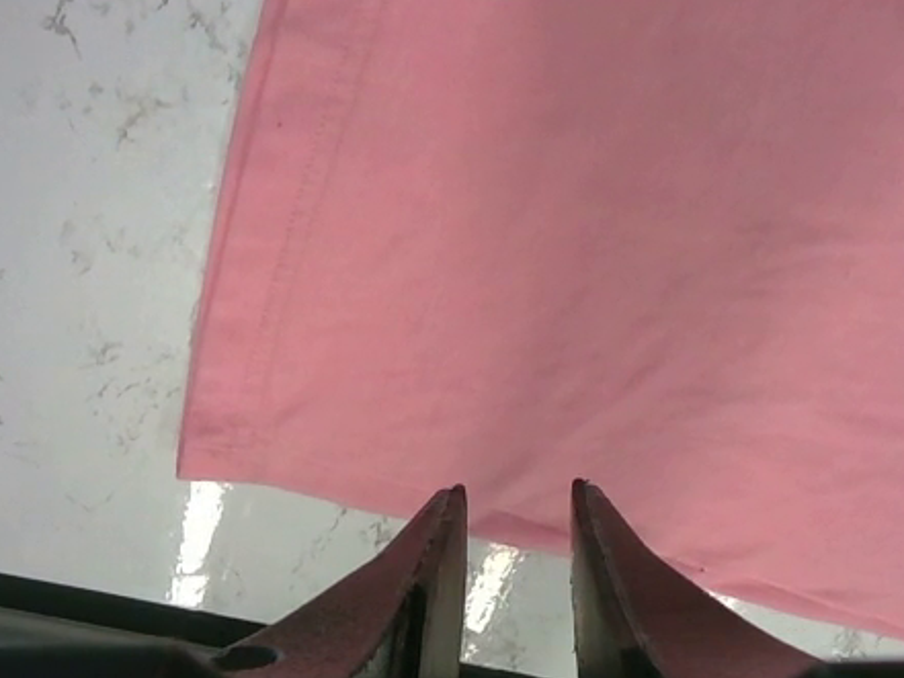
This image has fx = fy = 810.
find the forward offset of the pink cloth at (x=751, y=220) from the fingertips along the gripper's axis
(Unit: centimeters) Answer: Approximately 11.9 centimeters.
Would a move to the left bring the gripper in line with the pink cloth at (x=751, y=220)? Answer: Nope
